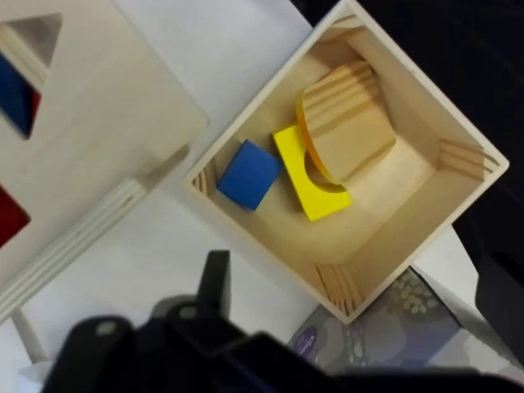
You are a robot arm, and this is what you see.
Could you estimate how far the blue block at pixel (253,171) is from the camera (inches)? 11.5
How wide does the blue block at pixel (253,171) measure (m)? 0.029
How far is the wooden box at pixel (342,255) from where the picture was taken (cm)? 32.8
